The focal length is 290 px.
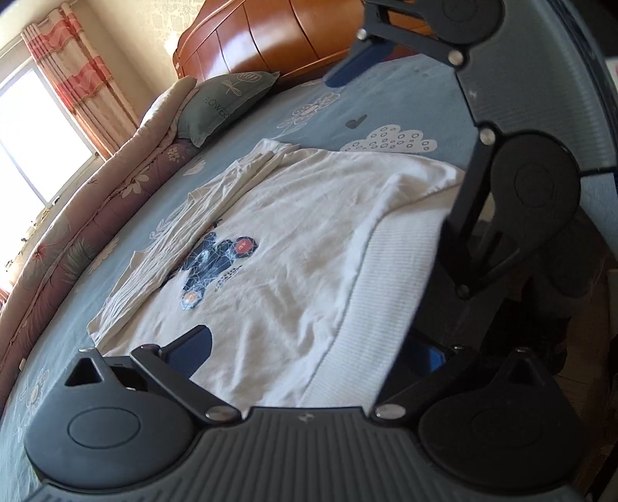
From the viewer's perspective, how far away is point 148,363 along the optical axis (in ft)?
0.256

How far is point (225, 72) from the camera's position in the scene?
1127mm

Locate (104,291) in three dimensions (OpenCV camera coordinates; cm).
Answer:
(-41.5, 6.3, 48.8)

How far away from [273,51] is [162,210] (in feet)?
2.462

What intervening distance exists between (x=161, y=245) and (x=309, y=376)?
37.9 centimetres

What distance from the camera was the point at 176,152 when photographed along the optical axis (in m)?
0.926

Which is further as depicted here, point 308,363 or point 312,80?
point 312,80

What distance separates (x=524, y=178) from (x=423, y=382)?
90mm

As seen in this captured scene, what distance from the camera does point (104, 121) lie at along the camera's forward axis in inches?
68.63

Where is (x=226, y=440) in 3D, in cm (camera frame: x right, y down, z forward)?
(-1.6, 3.7, 5.0)

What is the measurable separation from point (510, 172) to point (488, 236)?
0.101 ft

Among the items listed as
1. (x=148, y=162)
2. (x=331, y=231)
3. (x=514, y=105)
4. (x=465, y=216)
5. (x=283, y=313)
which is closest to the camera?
(x=514, y=105)

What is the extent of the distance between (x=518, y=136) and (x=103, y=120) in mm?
2662

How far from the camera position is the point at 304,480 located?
0.133ft

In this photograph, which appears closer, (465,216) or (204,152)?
(465,216)

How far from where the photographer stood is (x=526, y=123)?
8.0cm

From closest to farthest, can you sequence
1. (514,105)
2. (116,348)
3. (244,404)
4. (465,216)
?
(514,105) → (465,216) → (244,404) → (116,348)

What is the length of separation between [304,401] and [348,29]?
922 millimetres

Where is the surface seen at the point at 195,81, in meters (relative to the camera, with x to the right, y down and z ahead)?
(-0.444, -0.720, 0.929)

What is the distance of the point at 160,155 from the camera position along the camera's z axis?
92.1 cm

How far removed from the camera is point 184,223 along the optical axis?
0.445m

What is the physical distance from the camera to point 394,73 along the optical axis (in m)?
0.502
